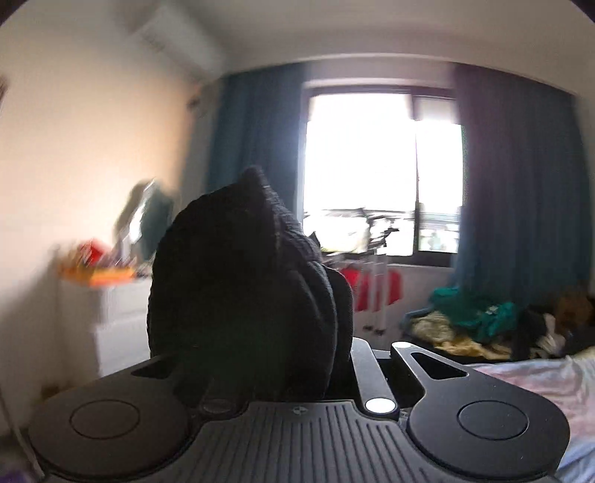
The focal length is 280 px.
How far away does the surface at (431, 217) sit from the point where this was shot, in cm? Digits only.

185

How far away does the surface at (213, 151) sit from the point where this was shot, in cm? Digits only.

210

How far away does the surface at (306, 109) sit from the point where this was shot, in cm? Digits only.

213

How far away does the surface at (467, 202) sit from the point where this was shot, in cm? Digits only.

155

